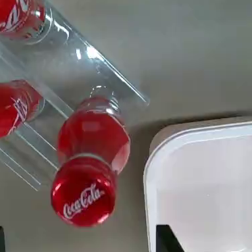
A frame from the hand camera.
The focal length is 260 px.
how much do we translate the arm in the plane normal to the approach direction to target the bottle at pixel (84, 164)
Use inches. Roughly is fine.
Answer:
0 inches to the right, 2 inches up.
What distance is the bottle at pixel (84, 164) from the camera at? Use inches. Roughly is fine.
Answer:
Around 5 inches.
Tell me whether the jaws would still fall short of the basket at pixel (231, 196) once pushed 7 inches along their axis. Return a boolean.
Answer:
True
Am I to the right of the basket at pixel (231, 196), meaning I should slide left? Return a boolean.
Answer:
False
